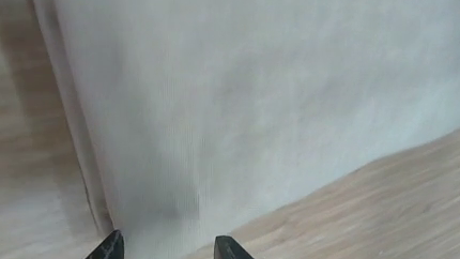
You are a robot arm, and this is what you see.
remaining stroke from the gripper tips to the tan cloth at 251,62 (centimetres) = 7.1
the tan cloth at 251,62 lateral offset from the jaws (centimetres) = right: 3.4
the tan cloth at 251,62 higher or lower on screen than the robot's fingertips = higher
